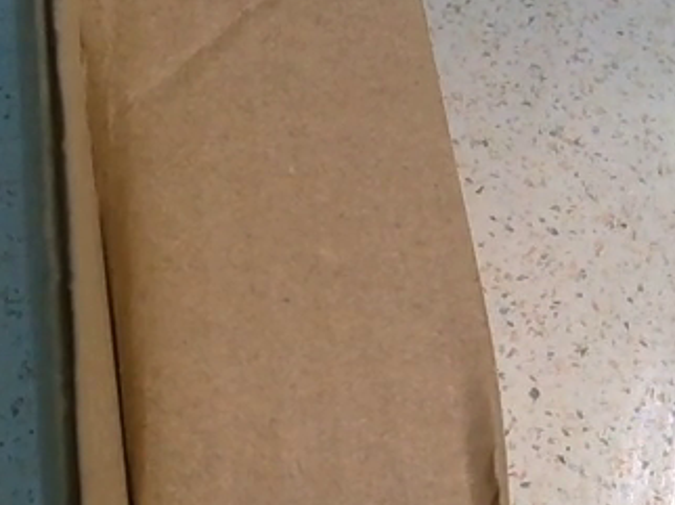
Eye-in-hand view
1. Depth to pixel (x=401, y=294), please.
That's 3.5 inches.
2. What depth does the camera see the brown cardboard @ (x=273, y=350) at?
Estimated at 3.2 inches.
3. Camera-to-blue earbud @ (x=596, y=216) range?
I don't see the blue earbud anywhere in the frame.
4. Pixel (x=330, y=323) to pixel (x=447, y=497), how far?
Approximately 0.8 inches.
